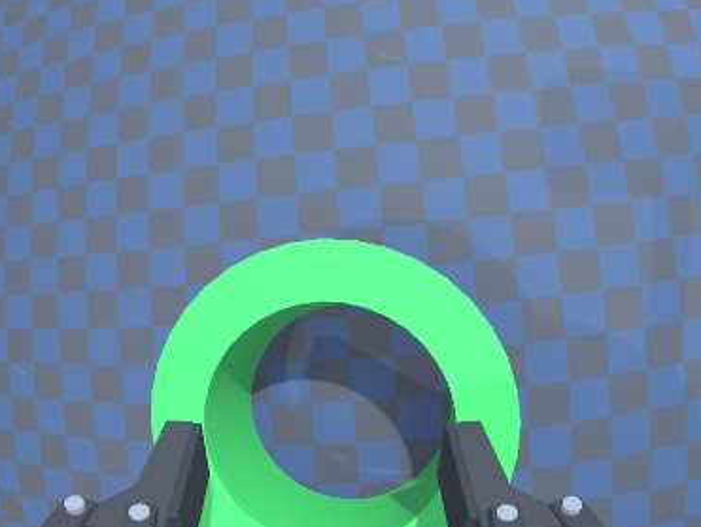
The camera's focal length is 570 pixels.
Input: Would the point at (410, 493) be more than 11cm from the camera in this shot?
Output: Yes
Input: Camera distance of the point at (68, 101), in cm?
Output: About 24.0cm
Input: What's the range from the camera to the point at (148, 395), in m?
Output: About 0.223m
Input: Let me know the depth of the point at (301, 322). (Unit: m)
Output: About 0.216m
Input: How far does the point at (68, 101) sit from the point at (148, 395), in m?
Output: About 0.141m
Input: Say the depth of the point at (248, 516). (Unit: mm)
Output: About 165mm
